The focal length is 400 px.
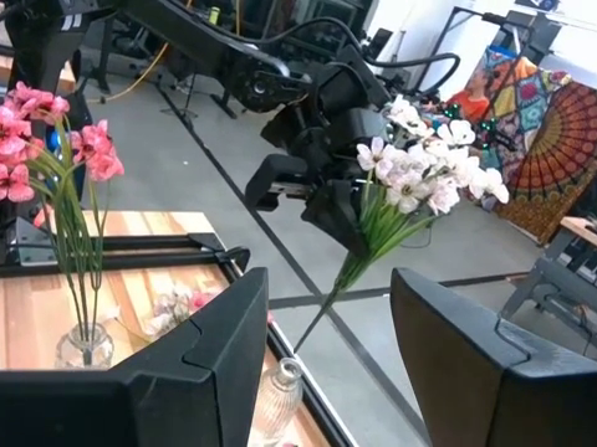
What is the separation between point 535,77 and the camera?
4.54 metres

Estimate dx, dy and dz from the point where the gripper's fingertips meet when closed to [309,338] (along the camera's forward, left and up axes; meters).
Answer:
(1.899, -0.041, -0.551)

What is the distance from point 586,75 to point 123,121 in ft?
16.05

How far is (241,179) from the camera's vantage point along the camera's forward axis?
10.844ft

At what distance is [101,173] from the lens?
14.25 inches

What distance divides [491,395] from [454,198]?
0.29 meters

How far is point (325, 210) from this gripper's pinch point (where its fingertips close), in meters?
0.30

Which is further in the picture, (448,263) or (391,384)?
(448,263)

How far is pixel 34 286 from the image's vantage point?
601mm

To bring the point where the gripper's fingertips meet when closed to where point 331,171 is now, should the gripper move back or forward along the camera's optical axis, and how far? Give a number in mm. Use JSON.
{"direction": "forward", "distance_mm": 298}

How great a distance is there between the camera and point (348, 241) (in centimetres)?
39.4

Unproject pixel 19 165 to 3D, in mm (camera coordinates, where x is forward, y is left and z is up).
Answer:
(316, 219, 45)

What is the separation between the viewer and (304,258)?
2.62m

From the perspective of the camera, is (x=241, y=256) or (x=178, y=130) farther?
(x=178, y=130)

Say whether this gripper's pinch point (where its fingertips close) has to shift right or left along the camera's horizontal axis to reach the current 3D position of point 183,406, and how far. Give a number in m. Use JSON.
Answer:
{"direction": "left", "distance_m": 0.025}

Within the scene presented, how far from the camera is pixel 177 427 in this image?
47 millimetres

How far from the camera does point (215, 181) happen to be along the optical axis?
10.222ft

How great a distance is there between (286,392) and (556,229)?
197.39 inches

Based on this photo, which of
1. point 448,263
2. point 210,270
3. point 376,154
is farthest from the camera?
point 448,263

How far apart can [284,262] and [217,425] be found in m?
2.47

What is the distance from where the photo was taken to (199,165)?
327.8cm

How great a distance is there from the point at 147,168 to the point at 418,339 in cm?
307.2

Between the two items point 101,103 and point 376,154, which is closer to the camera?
point 376,154

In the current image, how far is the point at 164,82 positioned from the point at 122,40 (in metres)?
0.60

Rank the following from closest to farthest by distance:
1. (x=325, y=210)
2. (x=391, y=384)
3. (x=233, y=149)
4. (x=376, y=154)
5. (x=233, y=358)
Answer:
(x=233, y=358)
(x=376, y=154)
(x=325, y=210)
(x=391, y=384)
(x=233, y=149)

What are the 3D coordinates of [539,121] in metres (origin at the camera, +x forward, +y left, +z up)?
(4.584, -2.767, 1.180)

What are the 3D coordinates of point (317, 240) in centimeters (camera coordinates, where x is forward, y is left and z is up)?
(291.4, -13.8, -11.9)
